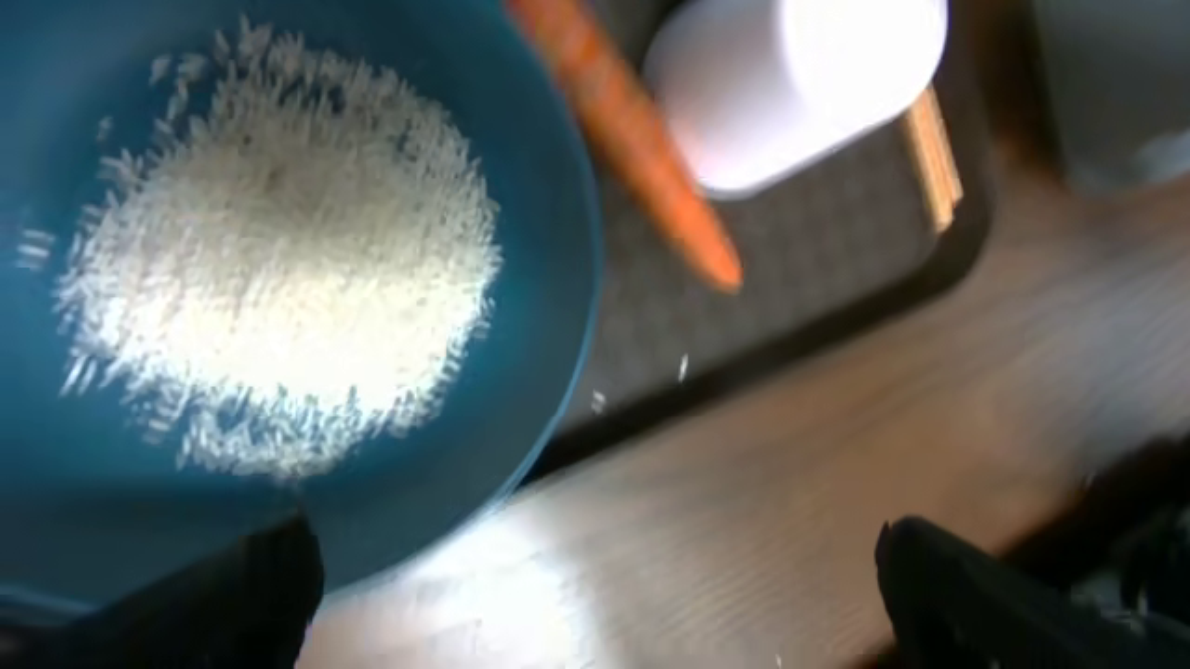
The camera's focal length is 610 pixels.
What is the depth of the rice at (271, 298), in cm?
20.3
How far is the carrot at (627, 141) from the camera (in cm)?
20.9
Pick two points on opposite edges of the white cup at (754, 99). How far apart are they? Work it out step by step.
Actual size ~ 8.4 cm
Edges: (657, 99), (913, 99)
Apparent size = 913 - 657 = 256 px
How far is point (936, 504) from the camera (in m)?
0.297
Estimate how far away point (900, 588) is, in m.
0.093
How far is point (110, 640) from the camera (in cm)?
5.9
